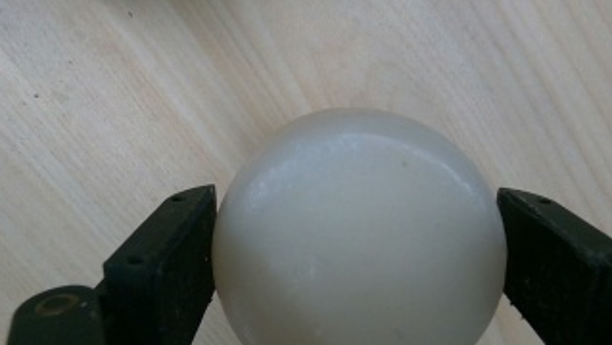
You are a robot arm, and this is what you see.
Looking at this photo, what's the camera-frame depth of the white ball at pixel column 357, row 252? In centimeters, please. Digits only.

7.5

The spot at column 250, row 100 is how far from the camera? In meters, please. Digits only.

0.154

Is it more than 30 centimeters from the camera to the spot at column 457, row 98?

no

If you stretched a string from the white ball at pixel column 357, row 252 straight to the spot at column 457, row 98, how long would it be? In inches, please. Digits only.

4.2

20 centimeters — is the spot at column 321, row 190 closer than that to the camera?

yes

